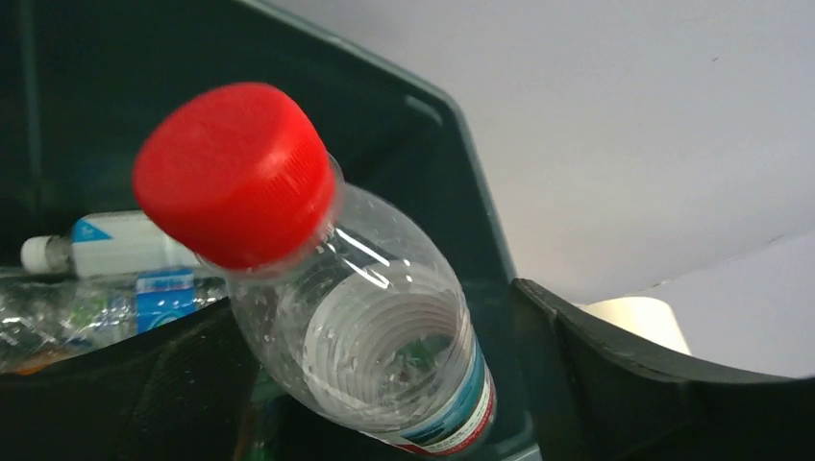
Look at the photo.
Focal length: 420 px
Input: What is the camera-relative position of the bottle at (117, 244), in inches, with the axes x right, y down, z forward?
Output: (-9.3, 0.3, 13.1)
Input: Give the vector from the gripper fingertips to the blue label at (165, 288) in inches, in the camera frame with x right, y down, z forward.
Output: (-7.8, 1.0, 7.7)
